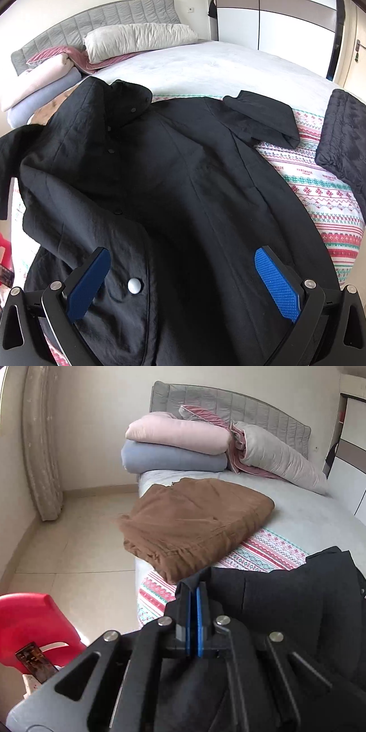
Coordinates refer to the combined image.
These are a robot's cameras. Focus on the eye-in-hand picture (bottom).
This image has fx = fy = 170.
Let me know the depth of the spot at pixel (122, 651). Use inches.
=> Roughly 2.7 in
What's the z-distance of the spot at pixel (96, 538) from the camera? Use inches.
=> Roughly 40.8 in
what depth is the spot at pixel (111, 538) at
Use inches.
=> Roughly 41.2 in
